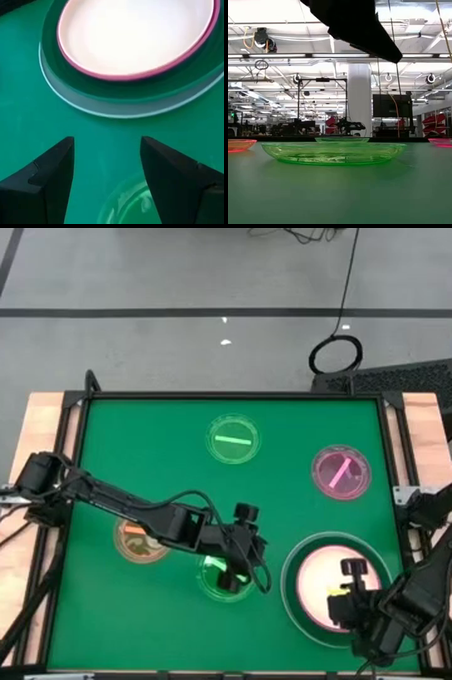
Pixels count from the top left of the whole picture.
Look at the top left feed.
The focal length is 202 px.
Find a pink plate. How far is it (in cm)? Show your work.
Position in the image: (75, 59)
Edges: (58, 40), (205, 40)
Size in the image = 205 - 58 = 147 px
Physical size ≈ 16.3 cm
Depth = focal length * physical size / size in the image = 202 * 16.3 / 147 = 22.4 cm
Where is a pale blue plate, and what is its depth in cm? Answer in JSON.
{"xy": [69, 94], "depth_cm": 24.4}
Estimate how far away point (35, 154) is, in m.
0.249
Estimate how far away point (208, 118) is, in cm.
20.4
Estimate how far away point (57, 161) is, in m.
0.077
